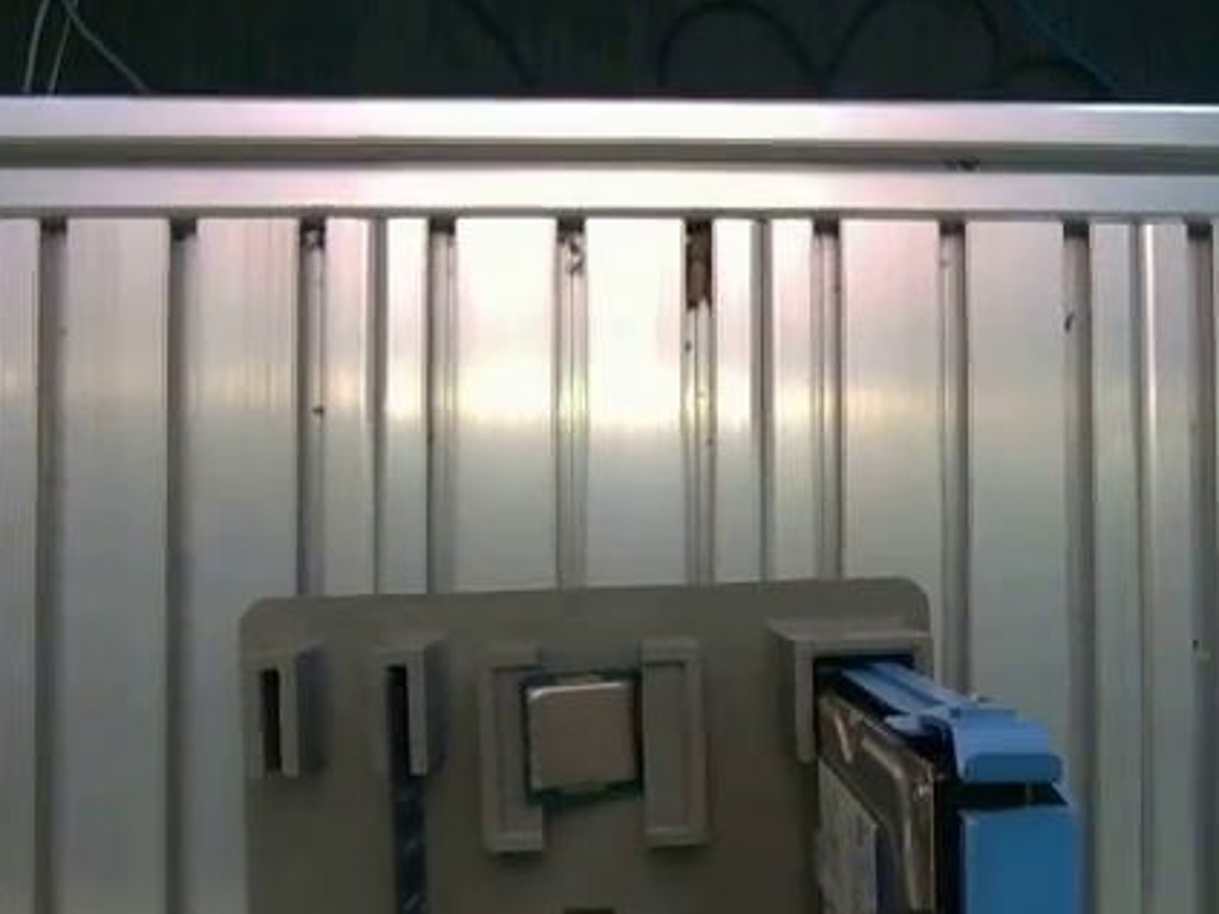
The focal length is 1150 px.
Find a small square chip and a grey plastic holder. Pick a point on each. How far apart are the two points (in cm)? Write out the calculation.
Small square chip: at (580, 733), depth ~ 33.4 cm
Grey plastic holder: at (739, 733), depth ~ 34.4 cm
Gap in the image plane ~ 4.7 cm
Depth gap = 34.4 - 33.4 = 1.0 cm
Distance = sqrt(gap in the image plane**2 + depth gap**2) = sqrt(4.7**2 + 1.0**2) = 4.8 cm
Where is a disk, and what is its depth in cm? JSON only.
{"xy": [940, 805], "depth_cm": 19.8}
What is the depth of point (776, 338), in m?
0.36
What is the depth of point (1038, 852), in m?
0.19
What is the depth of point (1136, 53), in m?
1.22
